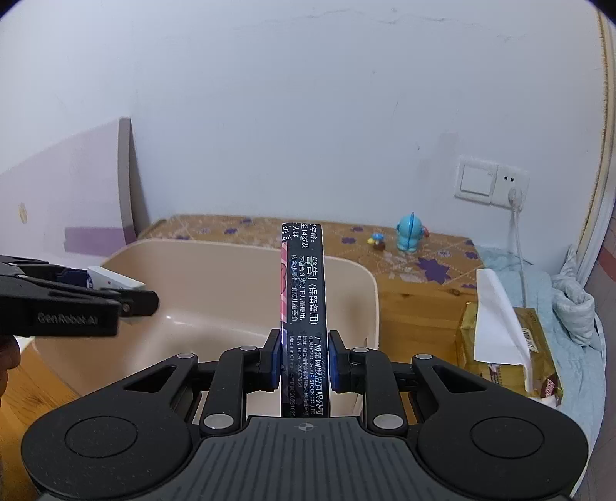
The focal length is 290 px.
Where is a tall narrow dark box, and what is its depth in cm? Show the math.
Position in the image: (304, 301)
Endpoints: (280, 320), (326, 319)
Size in the image = √((326 - 280)² + (320 - 319)²) = 46 px
Physical size ≈ 2.0 cm
Depth = focal length · physical size / size in the image = 290 · 2.0 / 46 = 12.6 cm
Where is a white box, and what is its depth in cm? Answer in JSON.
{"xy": [116, 284], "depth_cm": 17.8}
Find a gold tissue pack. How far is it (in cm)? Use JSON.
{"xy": [508, 347], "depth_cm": 22.1}
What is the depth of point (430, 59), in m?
0.39
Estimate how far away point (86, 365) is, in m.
0.24
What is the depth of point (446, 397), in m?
0.06
